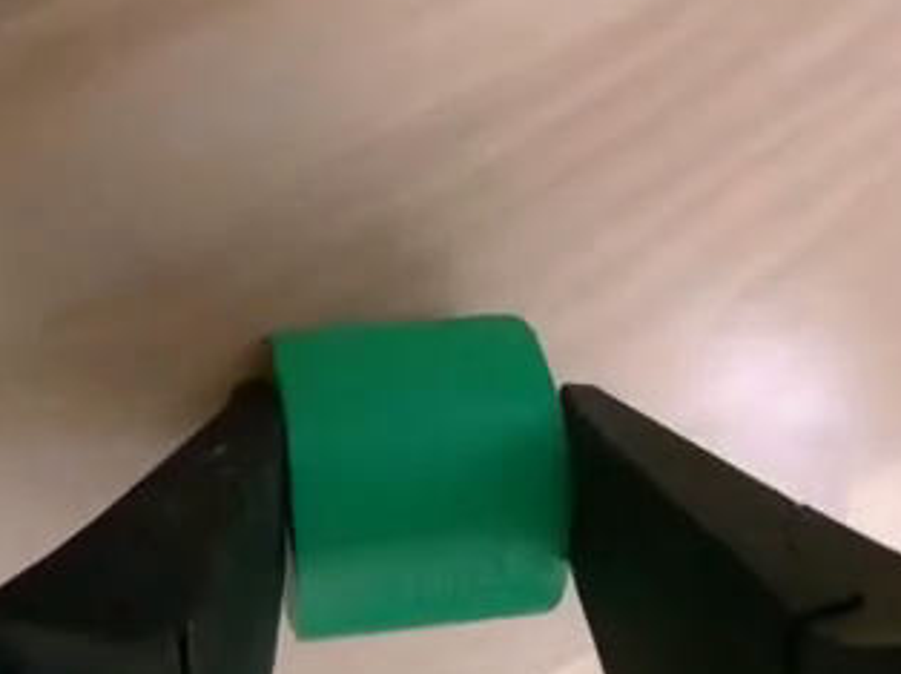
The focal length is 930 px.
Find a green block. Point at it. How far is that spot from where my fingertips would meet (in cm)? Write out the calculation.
Where the fingertips would meet: pixel (412, 435), depth ≈ 11.0 cm
Green block: pixel (417, 397), depth ≈ 9.7 cm
Forward = object depth - fingertip depth = 9.7 - 11.0 = -1.3 cm
Right of the fingertips ≈ -0.1 cm
Down from the fingertips ≈ -0.6 cm
Straight-line distance = sqrt(forward^2 + right^2 + down^2) = sqrt((-1.3)^2 + (-0.1)^2 + (-0.6)^2) = 1.4 cm
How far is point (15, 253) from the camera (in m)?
0.097
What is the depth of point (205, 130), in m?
0.099
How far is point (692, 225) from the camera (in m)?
0.126
